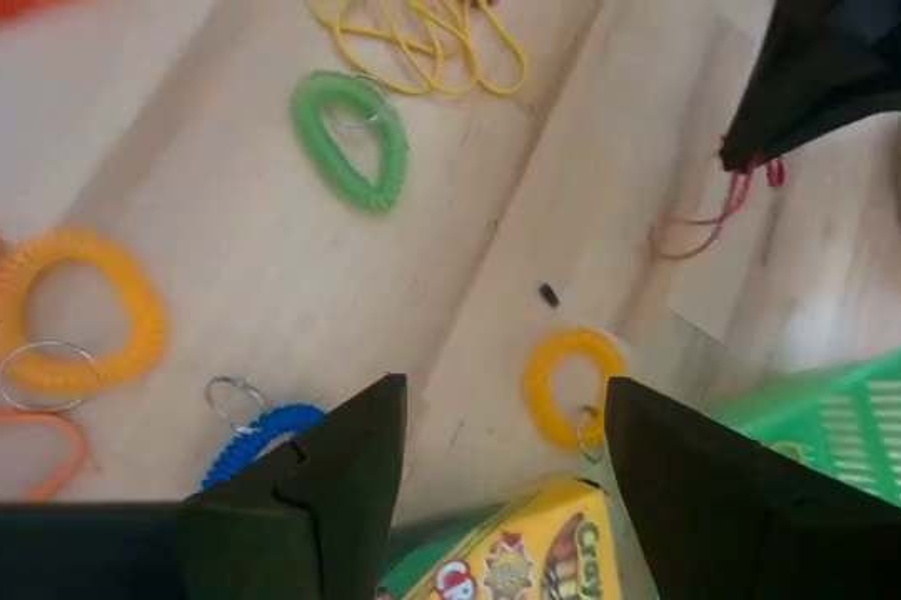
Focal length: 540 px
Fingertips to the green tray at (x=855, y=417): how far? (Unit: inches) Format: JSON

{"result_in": 9.8}

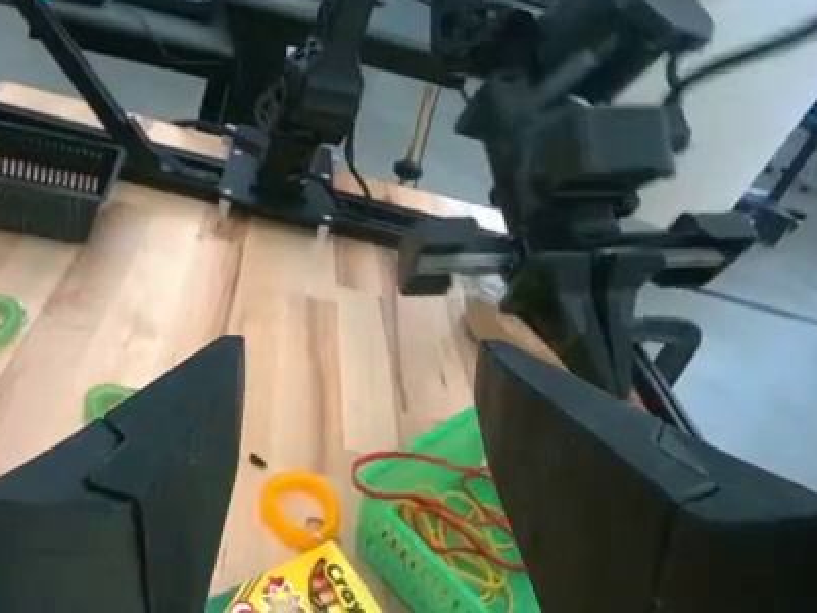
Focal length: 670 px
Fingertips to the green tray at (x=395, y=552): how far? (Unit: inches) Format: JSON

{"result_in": 11.2}

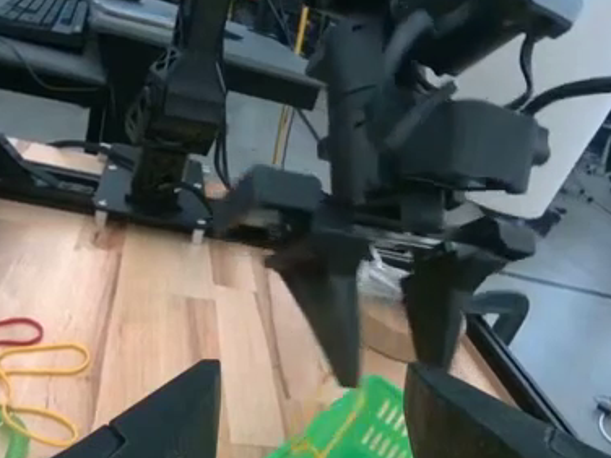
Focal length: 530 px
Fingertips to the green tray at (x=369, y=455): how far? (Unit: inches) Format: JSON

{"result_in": 11.8}

